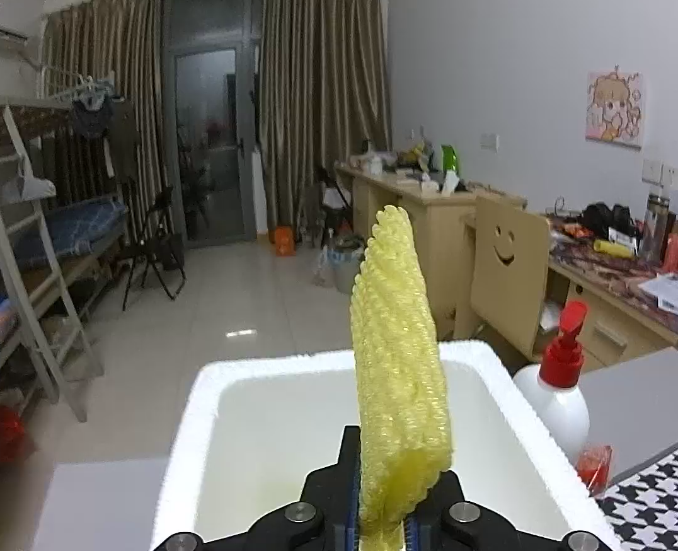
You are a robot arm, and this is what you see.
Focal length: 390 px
Euclidean pixel <263, 97>–the open white styrofoam box located at <182, 452> (metres) = 3.55
closer to camera (pixel <205, 90> vs the open white styrofoam box located at <182, 452>) = open white styrofoam box located at <182, 452>
depth to pixel <263, 97> (metres) = 3.21
pixel <165, 237> observed depth (metres) = 2.82
pixel <139, 229> distance from viewpoint (metres) = 3.25
